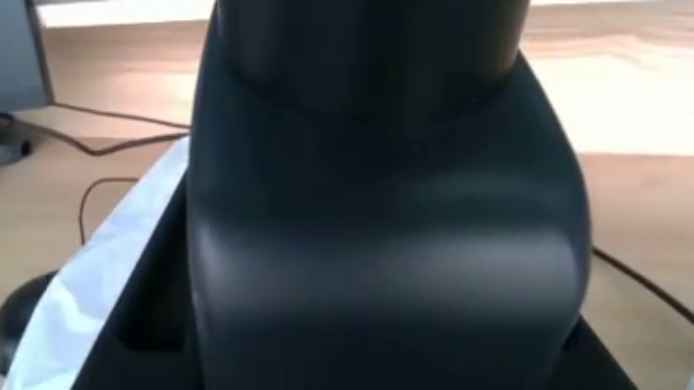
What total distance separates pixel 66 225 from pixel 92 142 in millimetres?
157

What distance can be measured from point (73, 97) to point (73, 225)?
189 mm

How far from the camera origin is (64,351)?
0.689 ft

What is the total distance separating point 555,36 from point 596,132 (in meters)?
0.094

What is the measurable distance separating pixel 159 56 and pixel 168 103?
2.03 inches

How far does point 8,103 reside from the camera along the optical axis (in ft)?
1.591

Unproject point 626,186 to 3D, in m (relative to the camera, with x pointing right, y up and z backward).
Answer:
(0.216, 0.006, -0.503)

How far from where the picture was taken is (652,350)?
1.210ft

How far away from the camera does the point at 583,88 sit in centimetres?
52.2

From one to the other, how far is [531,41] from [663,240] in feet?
0.595

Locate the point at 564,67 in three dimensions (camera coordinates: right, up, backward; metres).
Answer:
(0.174, 0.103, -0.515)

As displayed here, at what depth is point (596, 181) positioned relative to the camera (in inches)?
20.26

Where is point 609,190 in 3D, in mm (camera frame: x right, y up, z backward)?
(203, 3, -503)

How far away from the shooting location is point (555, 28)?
0.498 meters

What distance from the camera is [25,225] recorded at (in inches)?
20.69

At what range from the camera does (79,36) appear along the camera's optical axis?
1.947 feet

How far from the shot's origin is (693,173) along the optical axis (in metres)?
0.511
